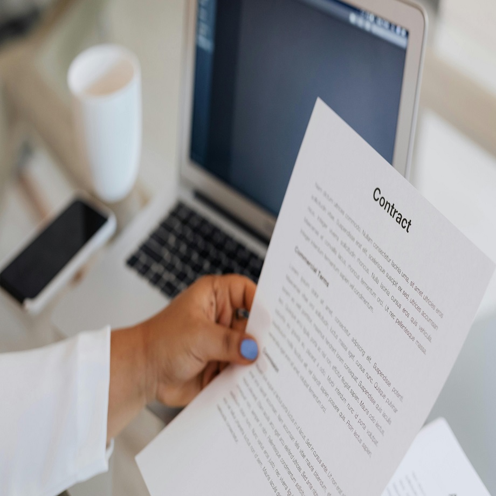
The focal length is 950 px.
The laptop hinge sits ninety-four centimetres from the camera.
